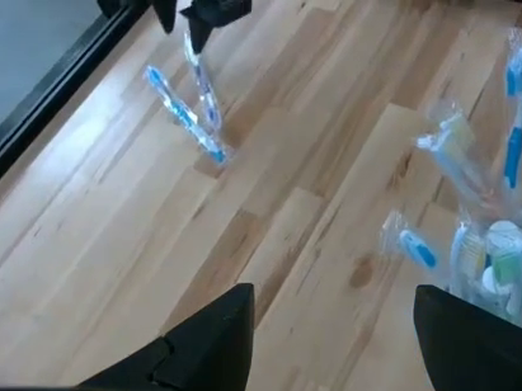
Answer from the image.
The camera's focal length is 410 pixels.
The lateral move that lines the hand up with the holder at (516, 254) is 4.1 in to the right.
In the gripper's forward direction, the gap from the tips to the holder at (516, 254) measures 3.8 in.
